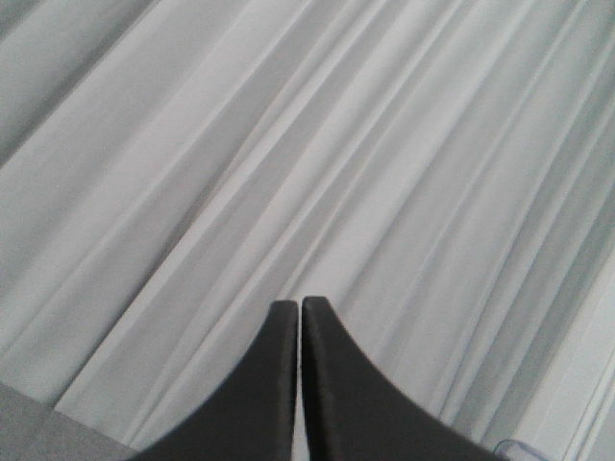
- Estimate depth: the point at [177, 327]. Tell me briefly.
- 81.5 cm or so.
- The point at [305, 191] vs the point at [490, 192]: is the first one farther from the camera? Reply YES or NO.
- NO
- What's the depth of the point at [370, 205] in this frame? Tell me briefly.
- Maybe 92.9 cm.
- In this picture, how far from the camera is the point at [430, 349]? Tell me briefly.
- About 101.8 cm from the camera.
- From the camera, how far is the point at [519, 311]? Tell me briefly.
- Close to 111.0 cm.
